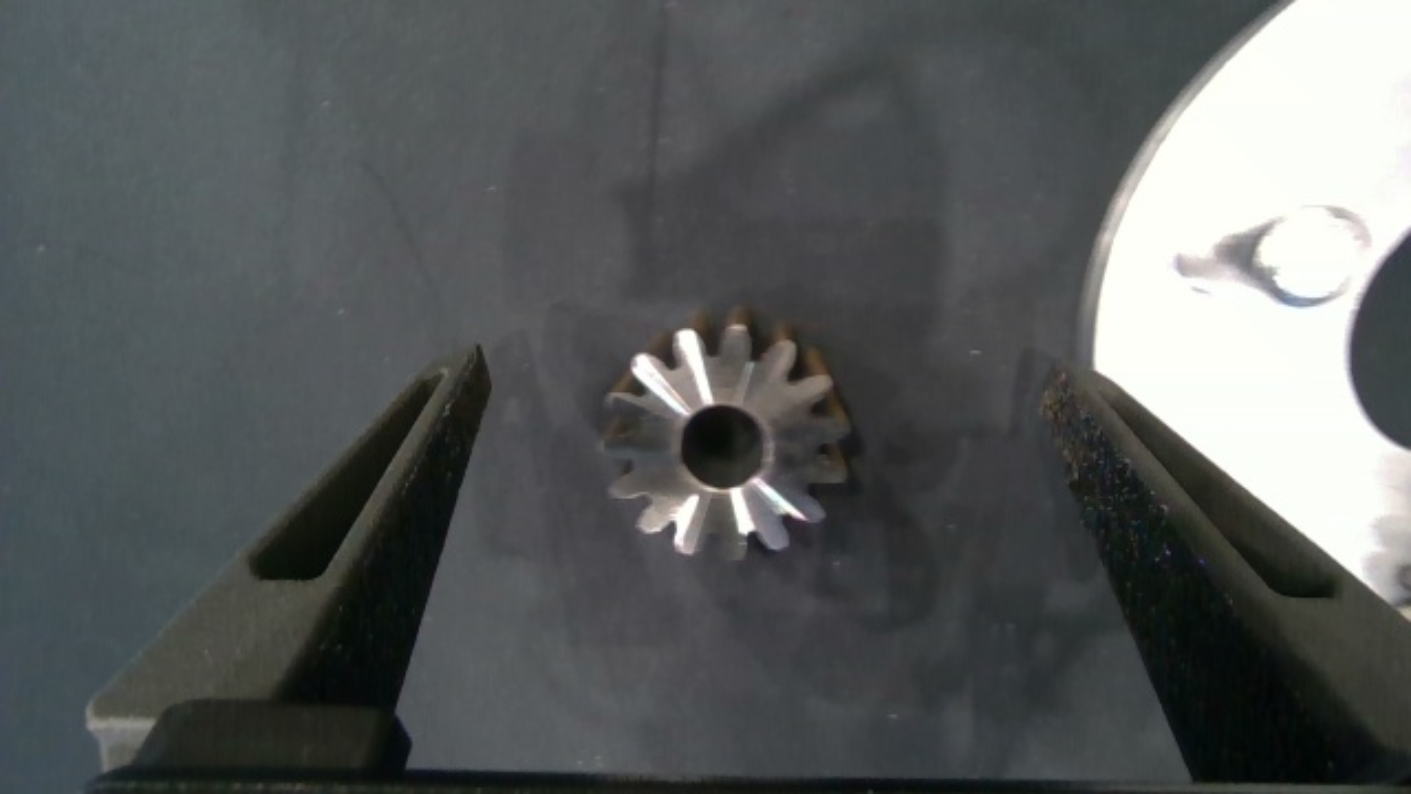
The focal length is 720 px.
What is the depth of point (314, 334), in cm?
14.3
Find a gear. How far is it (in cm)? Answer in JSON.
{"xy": [722, 437], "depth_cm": 12.2}
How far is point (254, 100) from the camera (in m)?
0.132
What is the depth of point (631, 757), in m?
0.166
